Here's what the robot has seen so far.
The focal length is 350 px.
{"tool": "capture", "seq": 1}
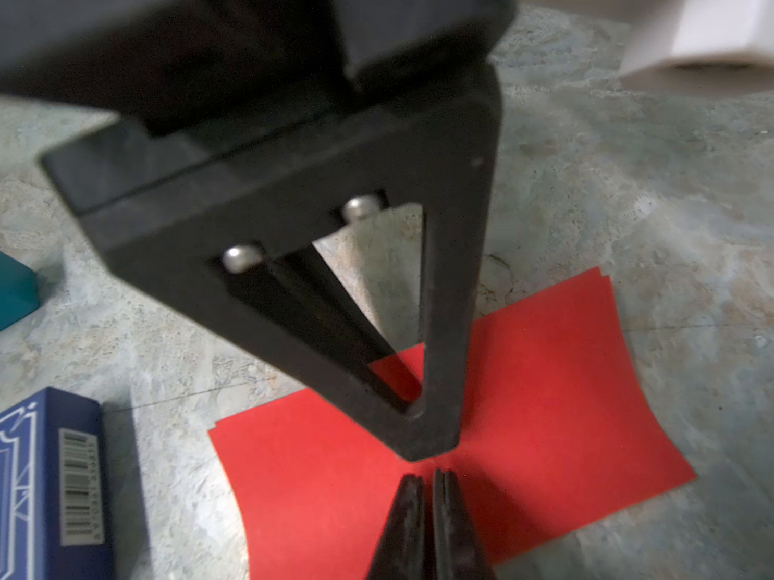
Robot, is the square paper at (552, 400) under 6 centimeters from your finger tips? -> Yep
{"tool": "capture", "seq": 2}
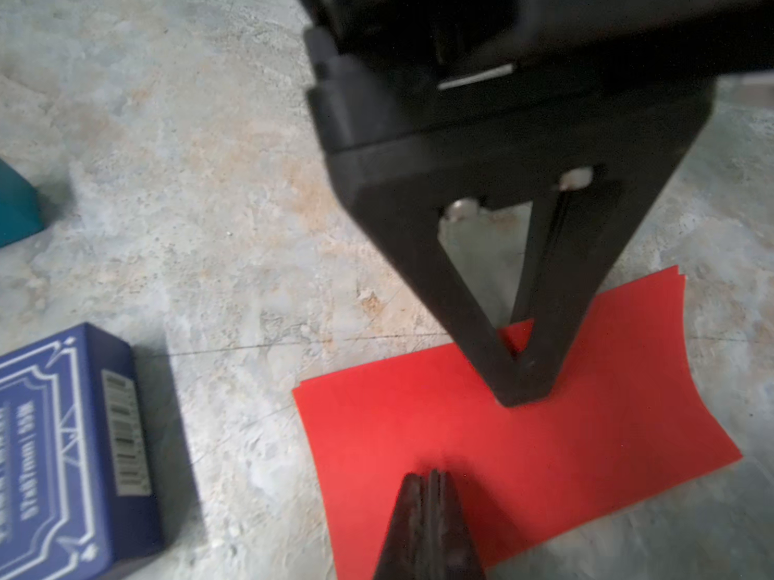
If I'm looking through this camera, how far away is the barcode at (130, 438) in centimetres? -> Around 9.4 centimeters
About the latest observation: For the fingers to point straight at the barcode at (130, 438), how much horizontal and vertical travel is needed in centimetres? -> 7.9 centimeters to the left, 1.5 centimeters up
